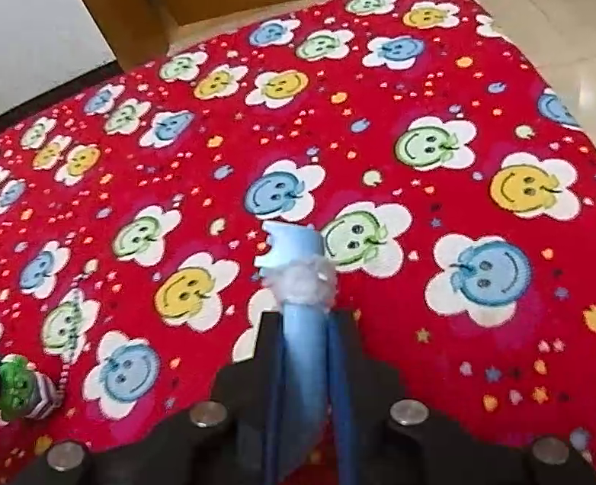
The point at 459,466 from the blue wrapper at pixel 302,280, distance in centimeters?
6.4 cm
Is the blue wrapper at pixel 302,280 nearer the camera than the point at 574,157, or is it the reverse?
The blue wrapper at pixel 302,280
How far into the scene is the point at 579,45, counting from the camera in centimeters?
101.8 cm
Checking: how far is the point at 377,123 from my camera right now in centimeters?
22.2 cm
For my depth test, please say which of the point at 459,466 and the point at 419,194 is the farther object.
The point at 419,194
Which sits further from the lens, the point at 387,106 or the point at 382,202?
The point at 387,106
